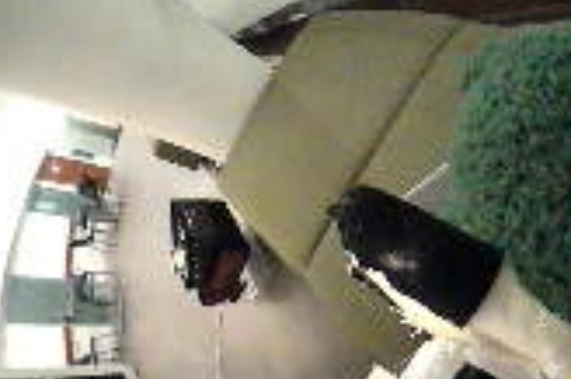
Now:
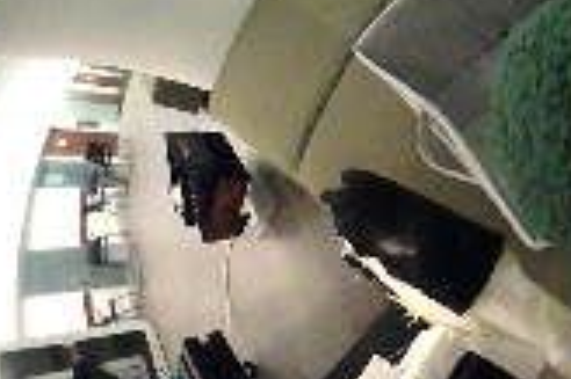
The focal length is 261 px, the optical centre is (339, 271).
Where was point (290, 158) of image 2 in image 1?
[299, 258]
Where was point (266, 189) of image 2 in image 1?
[264, 258]
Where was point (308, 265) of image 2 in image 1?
[300, 332]
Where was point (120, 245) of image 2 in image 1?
[105, 283]
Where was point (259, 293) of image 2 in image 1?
[251, 354]
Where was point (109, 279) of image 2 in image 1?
[92, 317]
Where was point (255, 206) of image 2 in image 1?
[253, 274]
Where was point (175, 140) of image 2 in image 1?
[180, 206]
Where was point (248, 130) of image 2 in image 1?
[259, 221]
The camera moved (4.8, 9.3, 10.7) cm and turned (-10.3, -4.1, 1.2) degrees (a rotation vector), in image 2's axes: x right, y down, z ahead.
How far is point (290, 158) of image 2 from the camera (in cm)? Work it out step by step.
In image 1: (299, 258)
Lens distortion: too large to triangulate
Estimated depth ≈ 51.0 cm
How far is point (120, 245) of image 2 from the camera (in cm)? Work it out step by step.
In image 1: (105, 283)
Lens distortion: too large to triangulate
Estimated depth ≈ 387.6 cm
